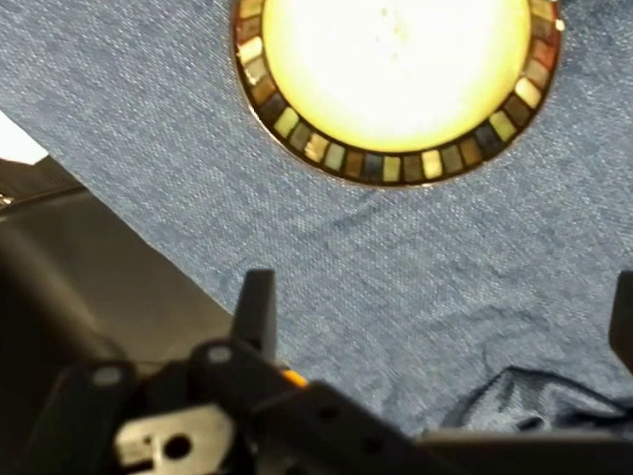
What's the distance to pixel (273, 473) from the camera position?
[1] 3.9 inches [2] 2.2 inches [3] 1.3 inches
[1]
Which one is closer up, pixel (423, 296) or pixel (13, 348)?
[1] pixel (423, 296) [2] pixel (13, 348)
[1]
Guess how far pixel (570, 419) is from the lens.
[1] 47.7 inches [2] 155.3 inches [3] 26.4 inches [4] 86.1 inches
[3]
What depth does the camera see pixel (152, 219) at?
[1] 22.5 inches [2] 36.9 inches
[1]
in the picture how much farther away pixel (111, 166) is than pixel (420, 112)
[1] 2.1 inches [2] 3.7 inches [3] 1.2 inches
[2]
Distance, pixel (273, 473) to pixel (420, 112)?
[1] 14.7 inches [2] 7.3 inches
[1]
